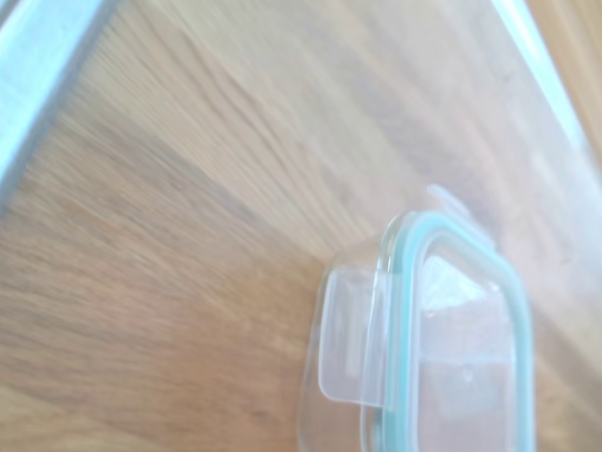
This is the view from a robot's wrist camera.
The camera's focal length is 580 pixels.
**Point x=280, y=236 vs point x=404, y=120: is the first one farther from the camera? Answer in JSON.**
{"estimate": false}

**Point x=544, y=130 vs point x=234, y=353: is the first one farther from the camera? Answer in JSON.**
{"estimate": true}

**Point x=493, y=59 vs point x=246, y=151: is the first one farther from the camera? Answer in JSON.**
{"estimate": true}

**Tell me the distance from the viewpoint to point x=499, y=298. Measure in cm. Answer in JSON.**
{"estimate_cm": 29.7}

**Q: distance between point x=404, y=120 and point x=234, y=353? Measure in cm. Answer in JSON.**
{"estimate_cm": 20.9}

